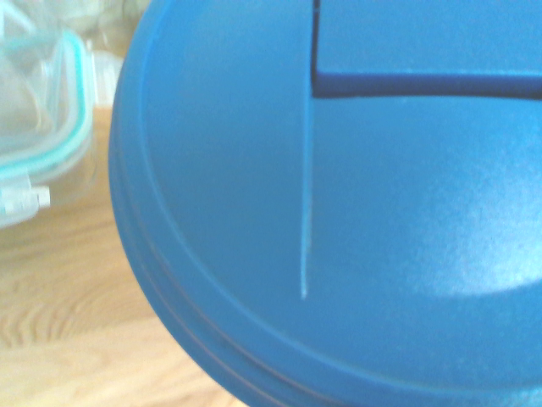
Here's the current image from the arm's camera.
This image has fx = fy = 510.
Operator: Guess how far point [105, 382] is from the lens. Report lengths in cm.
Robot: 31.7 cm.
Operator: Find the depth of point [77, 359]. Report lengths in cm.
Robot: 32.4 cm.
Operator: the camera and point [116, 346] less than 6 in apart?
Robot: No.
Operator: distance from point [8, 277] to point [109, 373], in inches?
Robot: 3.9 in.
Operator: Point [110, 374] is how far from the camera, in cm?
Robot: 32.0 cm.
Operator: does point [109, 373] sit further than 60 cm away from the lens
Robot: No.
